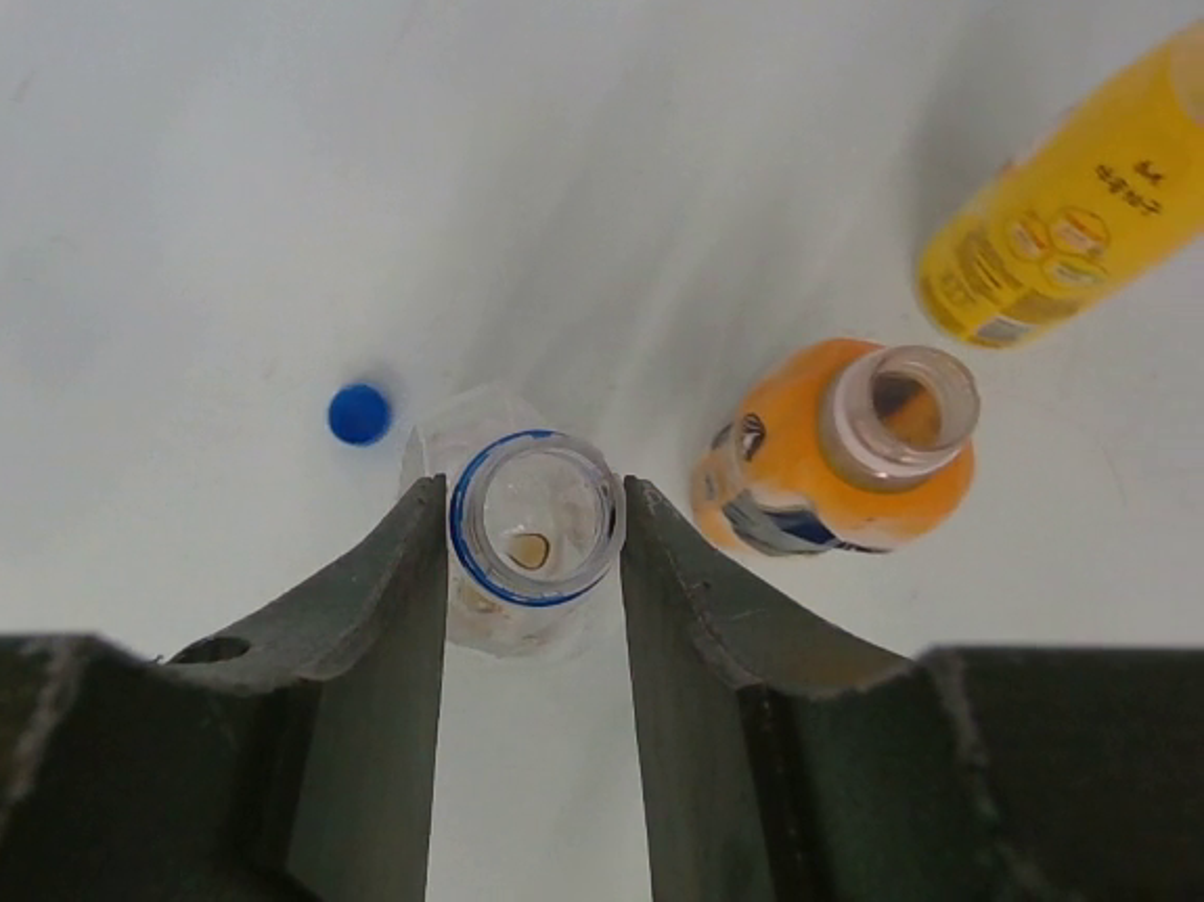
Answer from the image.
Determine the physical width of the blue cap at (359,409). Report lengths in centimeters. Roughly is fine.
3 centimeters
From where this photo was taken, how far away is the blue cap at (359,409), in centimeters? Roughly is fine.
41 centimeters
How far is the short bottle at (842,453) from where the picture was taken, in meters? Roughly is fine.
0.20 meters
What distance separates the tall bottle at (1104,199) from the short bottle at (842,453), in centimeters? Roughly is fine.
16 centimeters
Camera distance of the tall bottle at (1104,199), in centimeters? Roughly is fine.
27 centimeters
